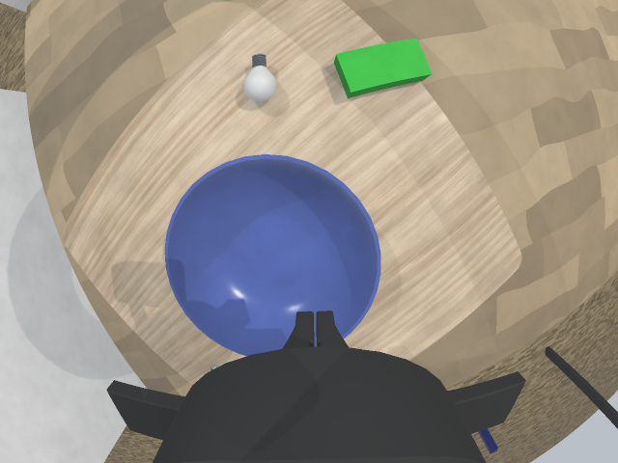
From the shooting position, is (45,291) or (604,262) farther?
(45,291)

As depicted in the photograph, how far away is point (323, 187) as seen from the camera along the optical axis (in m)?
0.200

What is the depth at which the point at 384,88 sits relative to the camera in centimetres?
20.6

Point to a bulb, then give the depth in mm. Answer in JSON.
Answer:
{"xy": [260, 80], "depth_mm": 184}

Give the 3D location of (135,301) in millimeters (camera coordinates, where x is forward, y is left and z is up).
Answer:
(259, 196, -79)

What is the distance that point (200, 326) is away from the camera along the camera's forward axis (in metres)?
0.204

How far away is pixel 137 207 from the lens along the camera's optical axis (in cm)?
23.4

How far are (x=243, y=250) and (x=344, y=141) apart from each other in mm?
129

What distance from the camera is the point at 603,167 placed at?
216mm

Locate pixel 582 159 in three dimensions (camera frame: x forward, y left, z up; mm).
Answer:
(216, -353, 93)

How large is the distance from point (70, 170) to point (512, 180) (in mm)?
486

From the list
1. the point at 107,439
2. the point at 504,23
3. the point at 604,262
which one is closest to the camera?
the point at 504,23

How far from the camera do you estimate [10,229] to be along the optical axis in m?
0.300

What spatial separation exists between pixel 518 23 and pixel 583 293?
0.391m

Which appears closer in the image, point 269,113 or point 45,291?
point 269,113

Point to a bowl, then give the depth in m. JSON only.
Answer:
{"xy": [270, 252], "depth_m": 0.239}

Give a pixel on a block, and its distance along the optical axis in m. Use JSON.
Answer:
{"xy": [381, 67], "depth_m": 0.186}

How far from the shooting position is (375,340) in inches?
10.46

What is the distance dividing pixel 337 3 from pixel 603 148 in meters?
0.401

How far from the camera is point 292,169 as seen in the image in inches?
7.55
